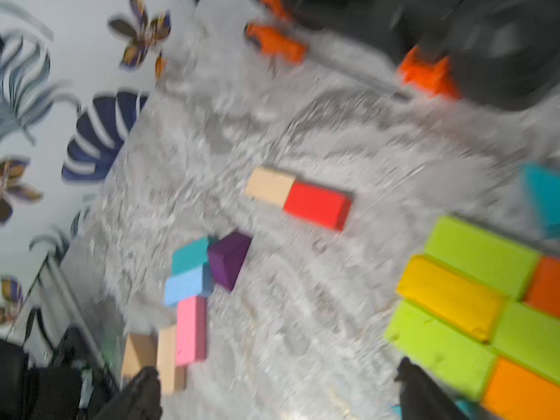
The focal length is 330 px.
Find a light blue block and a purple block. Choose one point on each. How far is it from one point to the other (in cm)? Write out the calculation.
Light blue block: pixel (193, 284), depth ≈ 35.5 cm
Purple block: pixel (229, 251), depth ≈ 33.3 cm
Offset across the image ≈ 5.6 cm
Depth offset = 35.5 − 33.3 = 2.2 cm
Total distance = √(offset across the image² + depth offset²) = √(5.6² + 2.2²) = 6.0 cm
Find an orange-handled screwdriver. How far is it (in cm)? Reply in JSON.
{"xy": [275, 45], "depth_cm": 40.8}
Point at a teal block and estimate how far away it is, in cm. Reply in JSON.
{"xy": [189, 255], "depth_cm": 37.6}
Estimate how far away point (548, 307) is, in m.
0.184
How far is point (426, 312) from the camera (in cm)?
22.0
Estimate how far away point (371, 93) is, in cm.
32.3
